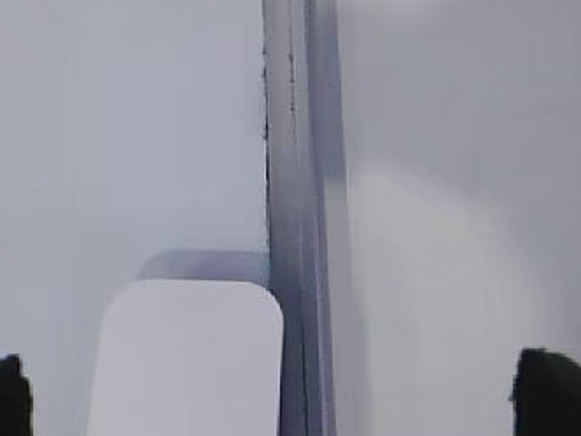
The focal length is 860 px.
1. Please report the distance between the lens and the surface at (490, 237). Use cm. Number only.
32.2
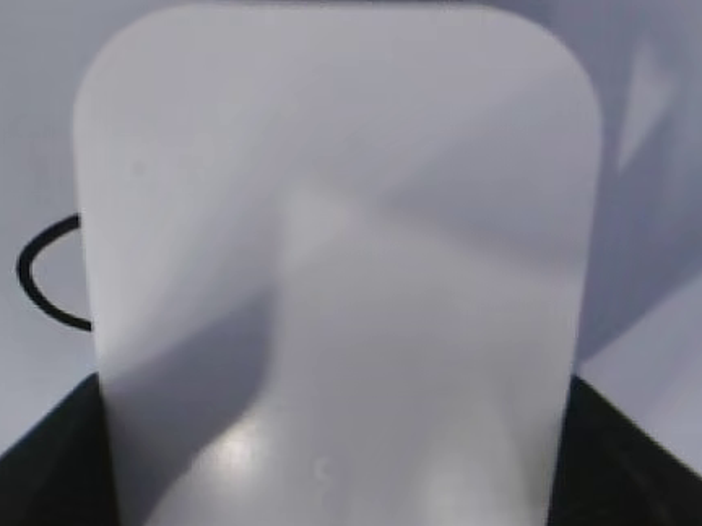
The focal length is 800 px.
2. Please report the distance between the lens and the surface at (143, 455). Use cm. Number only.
10.9
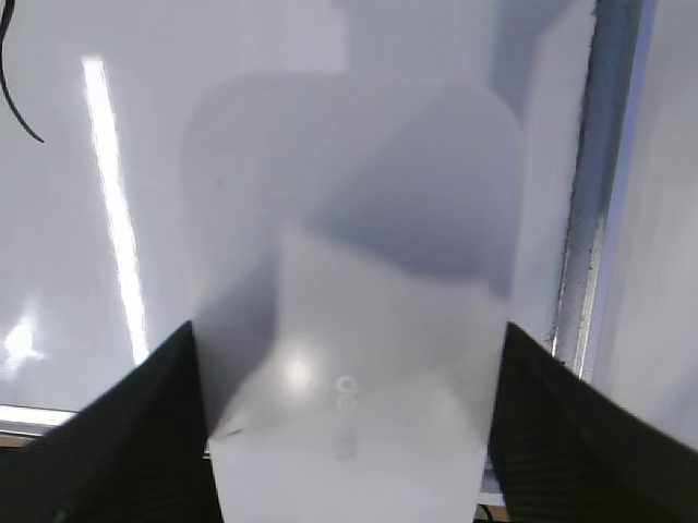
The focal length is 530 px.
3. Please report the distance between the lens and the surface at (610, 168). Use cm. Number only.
21.5
